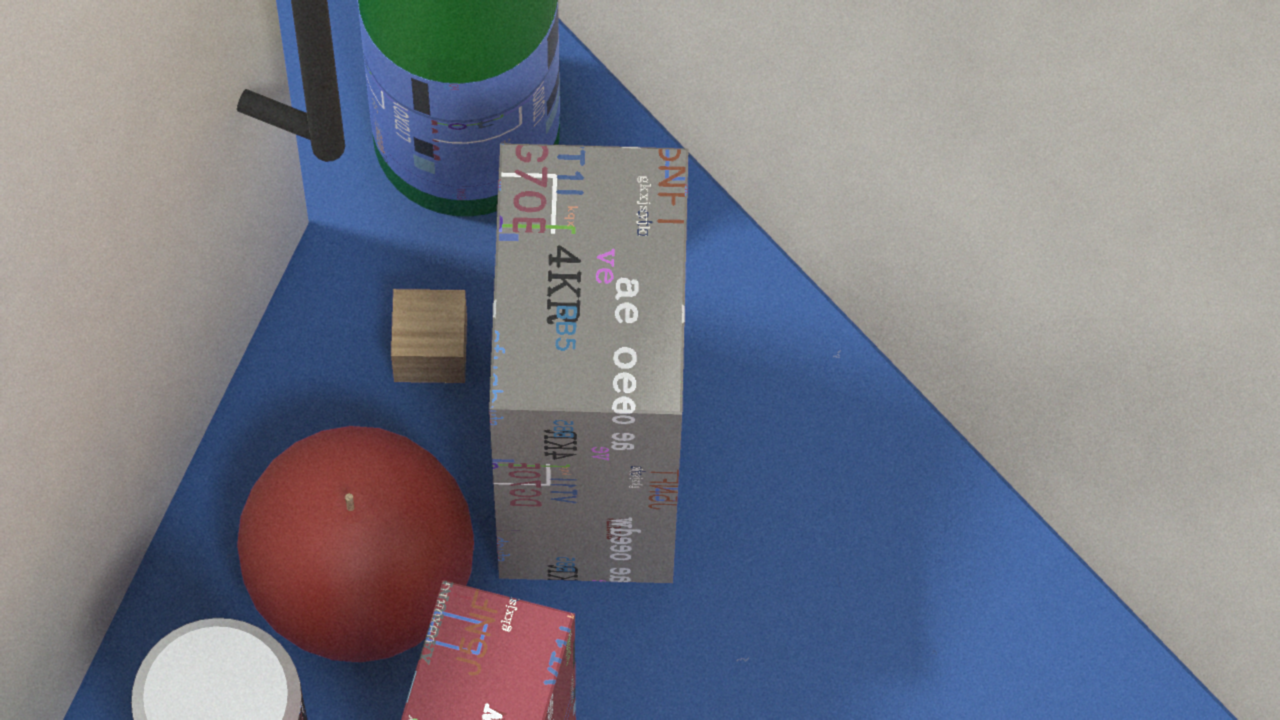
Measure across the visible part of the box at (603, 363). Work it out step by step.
True size ~ 6.0 cm
Edges: (491, 360), (682, 366)
Size in the image = sqrt((682 - 491)**2 + (366 - 360)**2) = 191 px
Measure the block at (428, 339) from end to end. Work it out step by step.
True size ~ 3.3 cm
Edges: (428, 382), (429, 290)
Size in the image = sqrt((429 - 428)**2 + (382 - 290)**2) = 92 px
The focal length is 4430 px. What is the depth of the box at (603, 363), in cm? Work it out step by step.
Distance = focal length * true size / size in the image = 4430 * 6.0 / 191 = 139.2 cm
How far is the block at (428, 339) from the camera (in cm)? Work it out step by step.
Distance = focal length * true size / size in the image = 4430 * 3.3 / 92 = 158.9 cm
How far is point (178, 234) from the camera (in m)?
1.41
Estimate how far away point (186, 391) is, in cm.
150.5
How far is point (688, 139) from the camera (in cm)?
237.2
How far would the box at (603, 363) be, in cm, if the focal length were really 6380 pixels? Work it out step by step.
Distance = focal length * true size / size in the image = 6380 * 6.0 / 191 = 200.4 cm
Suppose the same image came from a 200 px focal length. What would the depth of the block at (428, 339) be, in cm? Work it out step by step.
Distance = focal length * true size / size in the image = 200 * 3.3 / 92 = 7.2 cm
